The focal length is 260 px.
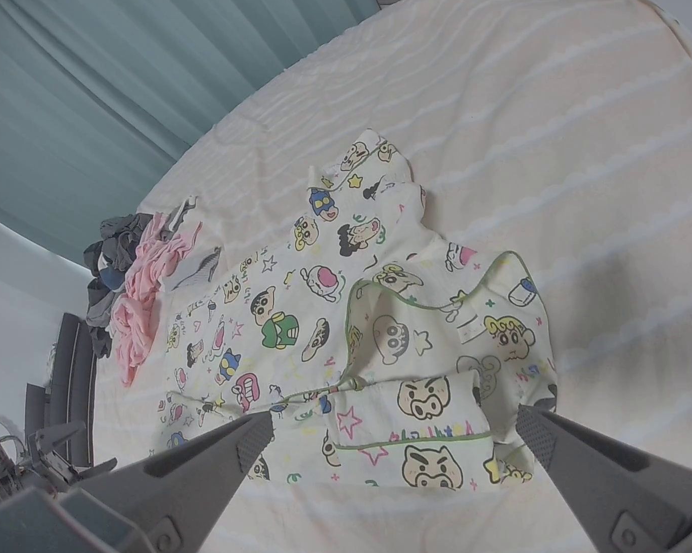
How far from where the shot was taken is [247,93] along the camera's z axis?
1193 millimetres

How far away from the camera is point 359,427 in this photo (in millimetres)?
199

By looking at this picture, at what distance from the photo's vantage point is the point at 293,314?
313 mm

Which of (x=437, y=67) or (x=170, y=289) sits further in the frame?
(x=170, y=289)

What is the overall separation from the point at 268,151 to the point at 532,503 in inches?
28.42

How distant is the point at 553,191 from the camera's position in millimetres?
203

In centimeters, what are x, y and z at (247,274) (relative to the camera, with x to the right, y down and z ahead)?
(-15.3, -0.3, 39.6)

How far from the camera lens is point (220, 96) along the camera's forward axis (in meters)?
1.18

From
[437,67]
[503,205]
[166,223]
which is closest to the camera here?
[503,205]

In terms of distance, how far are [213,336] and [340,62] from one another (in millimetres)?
753

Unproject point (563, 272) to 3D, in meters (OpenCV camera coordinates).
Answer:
(0.190, -0.005, 0.181)

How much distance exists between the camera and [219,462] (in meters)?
0.06

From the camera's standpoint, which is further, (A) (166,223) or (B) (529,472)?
(A) (166,223)

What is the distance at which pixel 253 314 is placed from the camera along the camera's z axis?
0.36 metres

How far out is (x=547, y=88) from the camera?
0.697 feet

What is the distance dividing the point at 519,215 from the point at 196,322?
1.707 ft

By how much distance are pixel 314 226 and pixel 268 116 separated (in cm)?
56.1

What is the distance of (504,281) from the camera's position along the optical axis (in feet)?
0.69

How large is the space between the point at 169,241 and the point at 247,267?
44.2 cm

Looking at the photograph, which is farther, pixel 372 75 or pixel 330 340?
pixel 372 75

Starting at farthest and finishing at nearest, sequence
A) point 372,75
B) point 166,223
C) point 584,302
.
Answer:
point 166,223 → point 372,75 → point 584,302

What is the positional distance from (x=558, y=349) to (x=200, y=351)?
1.609ft

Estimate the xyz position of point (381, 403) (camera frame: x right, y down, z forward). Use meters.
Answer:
(0.027, 0.108, 0.205)
